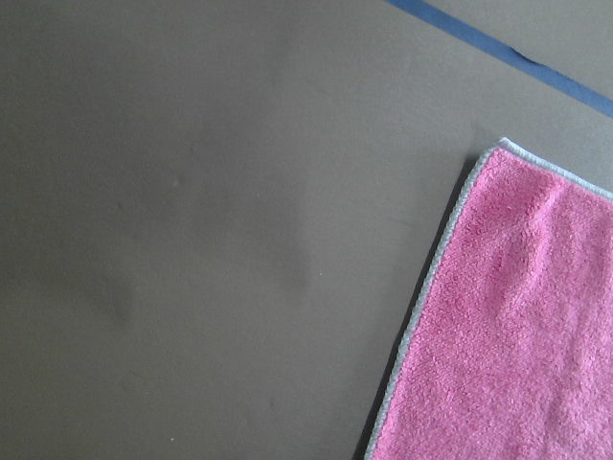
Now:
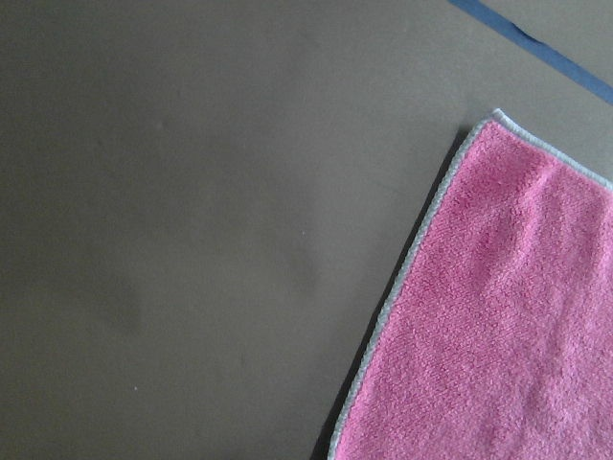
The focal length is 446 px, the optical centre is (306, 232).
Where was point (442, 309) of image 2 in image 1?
[459, 334]
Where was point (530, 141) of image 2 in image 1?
[536, 163]
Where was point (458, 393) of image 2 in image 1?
[480, 415]
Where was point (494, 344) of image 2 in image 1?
[513, 364]
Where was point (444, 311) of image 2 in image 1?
[462, 337]
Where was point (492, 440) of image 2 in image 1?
[517, 457]
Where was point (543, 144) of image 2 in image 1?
[550, 165]
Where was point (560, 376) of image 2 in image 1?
[579, 389]
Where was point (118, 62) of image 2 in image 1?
[131, 125]
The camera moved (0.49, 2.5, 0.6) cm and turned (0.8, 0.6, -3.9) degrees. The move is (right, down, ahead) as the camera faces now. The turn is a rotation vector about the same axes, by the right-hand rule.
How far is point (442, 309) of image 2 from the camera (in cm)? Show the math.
Match in image 1: (459, 334)
Lens distortion: small
Corrected for the turn = (459, 334) rotated by (-0.8, -0.6, 3.9) degrees = (447, 350)
Parallax in y = 350 - 309 = 41 px
Pixels from centre = 350 - 232 = 118 px
Depth = (focal length * move down - pixels from centre * move ahead) / parallax = (446 * 2.5 - 118 * 0.6) / 41 = (1115 - 70.8) / 41 = 1044.2 / 41 = 25.5 cm
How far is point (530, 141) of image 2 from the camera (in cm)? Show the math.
Match in image 1: (536, 163)
Lens distortion: small
Corrected for the turn = (536, 163) rotated by (-0.8, -0.6, 3.9) degrees = (534, 185)
Parallax in y = 185 - 141 = 44 px
Pixels from centre = 185 - 232 = -47 px
Depth = (focal length * move down - pixels from centre * move ahead) / parallax = (446 * 2.5 - (-47) * 0.6) / 44 = (1115 - (-28.2)) / 44 = 1143.2 / 44 = 26.0 cm
